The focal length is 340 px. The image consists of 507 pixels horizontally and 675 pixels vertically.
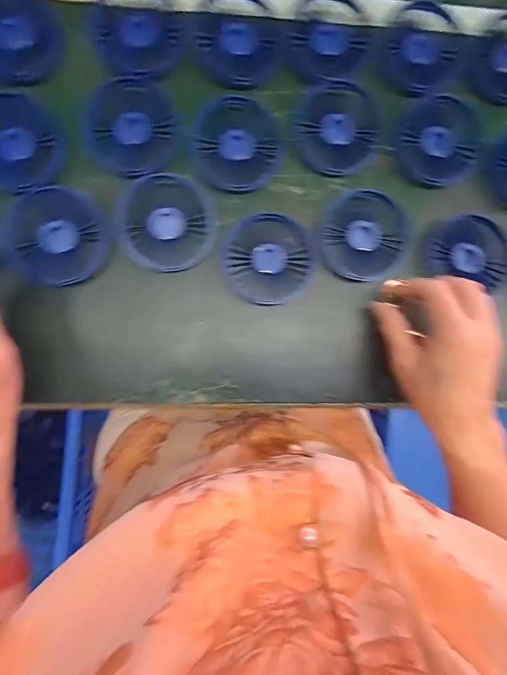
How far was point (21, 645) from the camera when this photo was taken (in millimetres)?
175

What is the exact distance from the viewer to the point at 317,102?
1.132 ft

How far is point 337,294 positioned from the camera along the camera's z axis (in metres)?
0.343

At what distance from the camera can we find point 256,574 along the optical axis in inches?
7.45

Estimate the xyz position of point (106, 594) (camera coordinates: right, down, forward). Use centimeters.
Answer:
(-7.9, 13.9, 18.5)

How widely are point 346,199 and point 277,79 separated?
0.452 feet

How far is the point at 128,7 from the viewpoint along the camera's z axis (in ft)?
1.082

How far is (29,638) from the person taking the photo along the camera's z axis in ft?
0.578

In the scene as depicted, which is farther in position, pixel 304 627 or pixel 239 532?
pixel 239 532

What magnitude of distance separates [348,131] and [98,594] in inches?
16.64

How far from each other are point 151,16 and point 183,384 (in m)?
0.359

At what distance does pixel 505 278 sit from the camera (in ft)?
1.135

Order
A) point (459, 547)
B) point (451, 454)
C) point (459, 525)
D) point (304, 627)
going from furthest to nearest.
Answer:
point (451, 454) → point (459, 525) → point (459, 547) → point (304, 627)

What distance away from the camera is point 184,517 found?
0.683 feet

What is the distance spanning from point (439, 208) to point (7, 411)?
16.82 inches

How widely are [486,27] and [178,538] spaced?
54.6 cm

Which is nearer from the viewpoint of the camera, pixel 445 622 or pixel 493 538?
pixel 445 622

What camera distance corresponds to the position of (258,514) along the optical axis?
213 mm

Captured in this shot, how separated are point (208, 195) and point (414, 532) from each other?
0.315 meters

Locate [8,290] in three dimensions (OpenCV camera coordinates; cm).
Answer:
(-23.1, -4.5, 32.3)

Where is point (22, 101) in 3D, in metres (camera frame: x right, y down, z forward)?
(-0.218, -0.223, 0.324)

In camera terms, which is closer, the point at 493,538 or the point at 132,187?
the point at 493,538

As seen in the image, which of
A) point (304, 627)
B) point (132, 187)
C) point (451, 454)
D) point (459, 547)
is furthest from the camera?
point (132, 187)
